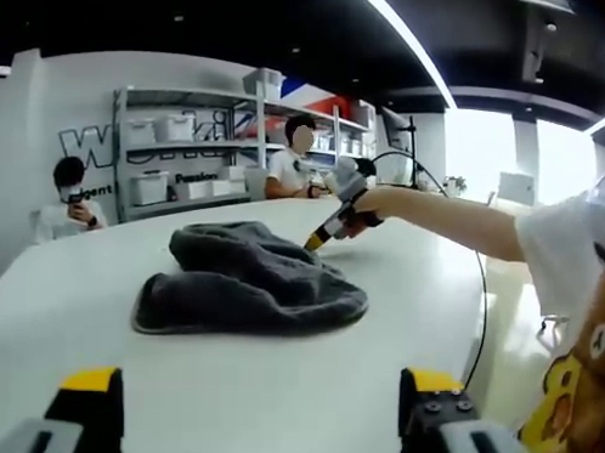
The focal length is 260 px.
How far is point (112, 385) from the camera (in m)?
0.08
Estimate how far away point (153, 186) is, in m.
2.06
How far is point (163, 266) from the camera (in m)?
0.47
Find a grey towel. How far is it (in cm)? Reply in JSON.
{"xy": [249, 286], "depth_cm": 28.7}
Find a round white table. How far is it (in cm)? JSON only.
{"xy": [255, 449], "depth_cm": 13.3}
